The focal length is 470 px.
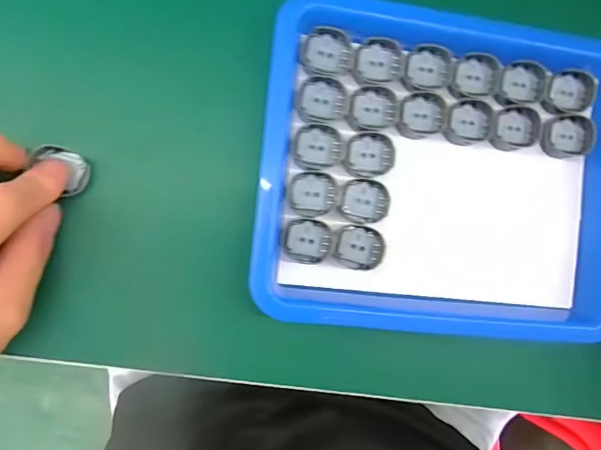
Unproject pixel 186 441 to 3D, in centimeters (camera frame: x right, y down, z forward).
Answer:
(-8.7, 16.6, 36.4)

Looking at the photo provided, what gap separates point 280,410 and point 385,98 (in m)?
0.256

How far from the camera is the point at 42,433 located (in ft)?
3.107

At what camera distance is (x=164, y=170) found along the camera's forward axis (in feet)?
0.963

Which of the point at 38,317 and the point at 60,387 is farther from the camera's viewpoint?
the point at 60,387

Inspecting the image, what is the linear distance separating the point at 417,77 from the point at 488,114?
0.158 feet

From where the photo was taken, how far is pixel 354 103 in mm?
267

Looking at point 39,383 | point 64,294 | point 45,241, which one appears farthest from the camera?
point 39,383

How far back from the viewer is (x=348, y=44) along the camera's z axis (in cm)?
26.0

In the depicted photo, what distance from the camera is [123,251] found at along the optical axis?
0.282 metres

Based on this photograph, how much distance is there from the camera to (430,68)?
0.271 meters

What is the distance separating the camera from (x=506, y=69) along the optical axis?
280 mm

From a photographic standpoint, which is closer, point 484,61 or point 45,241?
point 45,241

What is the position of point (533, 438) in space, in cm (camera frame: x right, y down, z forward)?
(54.1, 49.8, 110.2)

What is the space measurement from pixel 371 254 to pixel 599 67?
184 millimetres

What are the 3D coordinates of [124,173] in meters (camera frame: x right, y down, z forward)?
(-0.105, -0.030, 0.282)

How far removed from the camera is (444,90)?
0.272m

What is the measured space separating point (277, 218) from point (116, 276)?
0.335 ft

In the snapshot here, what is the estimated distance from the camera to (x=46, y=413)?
0.944m

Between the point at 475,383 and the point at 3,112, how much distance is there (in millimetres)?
342

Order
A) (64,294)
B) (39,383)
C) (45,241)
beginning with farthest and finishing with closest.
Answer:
(39,383) → (64,294) → (45,241)

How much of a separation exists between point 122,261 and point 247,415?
0.172 m

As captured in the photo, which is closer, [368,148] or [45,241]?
[45,241]
